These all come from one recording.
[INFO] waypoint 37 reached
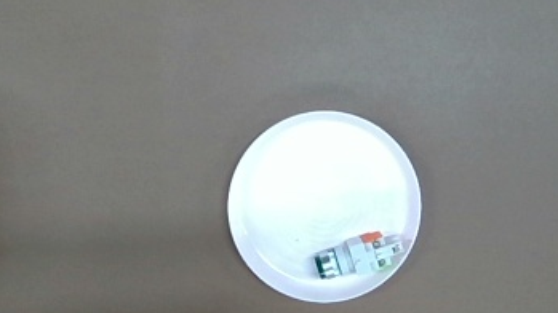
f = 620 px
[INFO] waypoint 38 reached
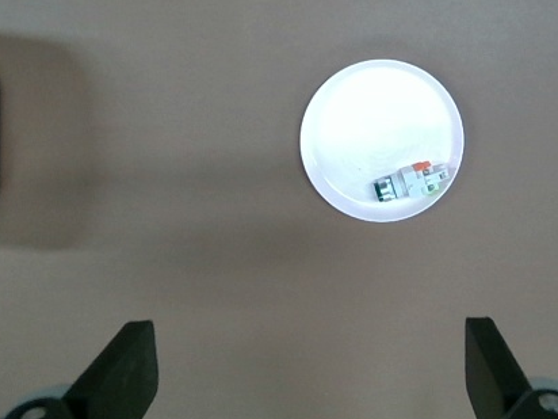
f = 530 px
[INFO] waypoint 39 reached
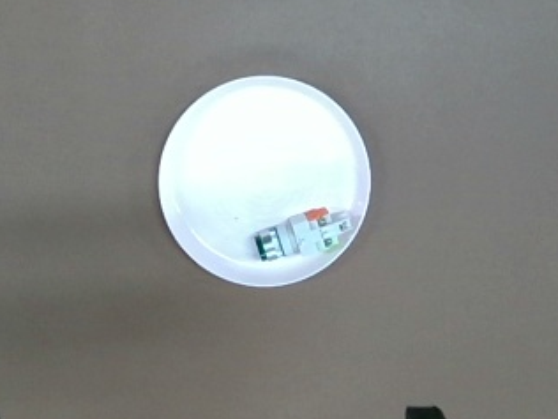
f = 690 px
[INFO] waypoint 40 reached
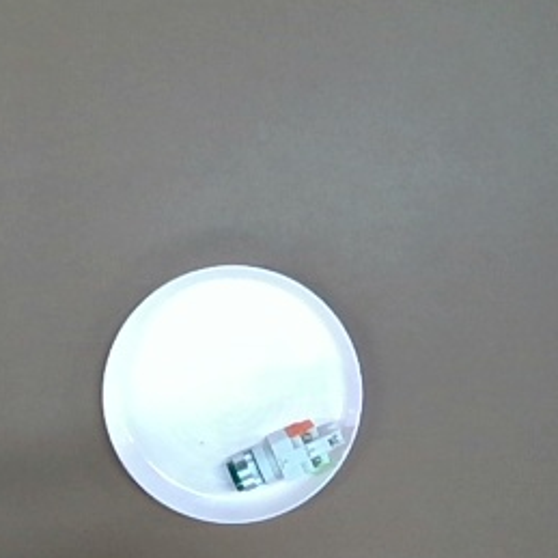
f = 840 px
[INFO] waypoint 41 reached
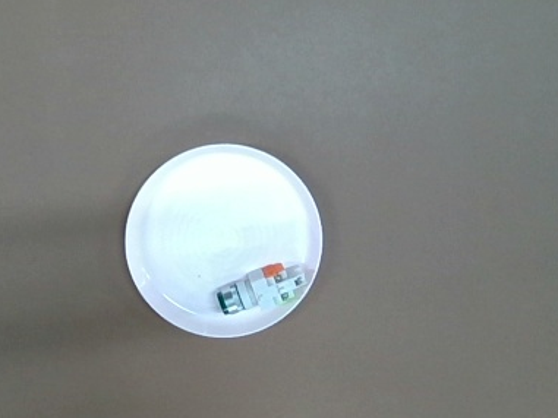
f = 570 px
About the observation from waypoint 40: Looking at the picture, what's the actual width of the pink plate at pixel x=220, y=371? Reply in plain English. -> The pink plate at pixel x=220, y=371 measures 18.6 cm across.
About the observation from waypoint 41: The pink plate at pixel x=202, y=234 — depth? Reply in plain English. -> The pink plate at pixel x=202, y=234 appears at a camera distance of 53.8 cm.
